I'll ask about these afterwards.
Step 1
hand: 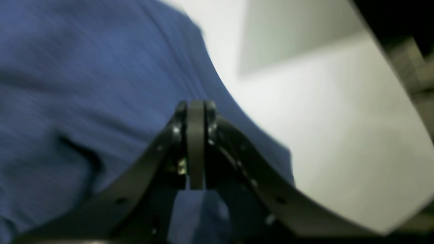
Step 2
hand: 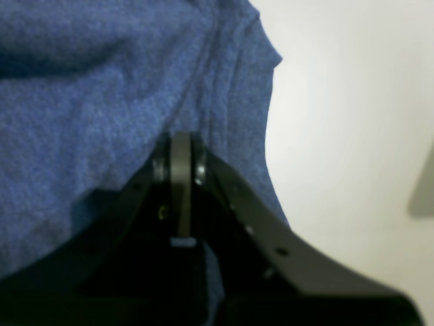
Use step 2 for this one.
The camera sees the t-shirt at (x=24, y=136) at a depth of 3.7 inches.
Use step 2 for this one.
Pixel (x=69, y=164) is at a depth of 3.9 inches.
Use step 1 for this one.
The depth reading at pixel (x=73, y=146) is 7.9 inches.
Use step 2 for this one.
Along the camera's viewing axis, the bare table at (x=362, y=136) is 6.2 inches out.
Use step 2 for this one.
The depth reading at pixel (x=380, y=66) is 6.3 inches.
